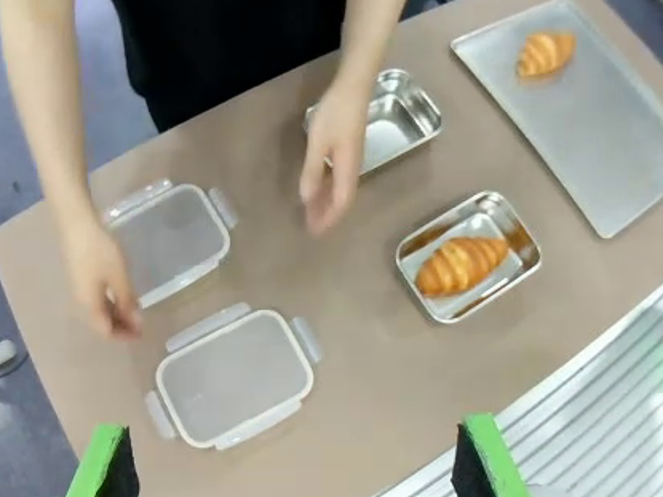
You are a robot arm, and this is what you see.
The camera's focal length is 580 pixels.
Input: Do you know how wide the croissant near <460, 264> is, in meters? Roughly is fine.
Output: 0.07
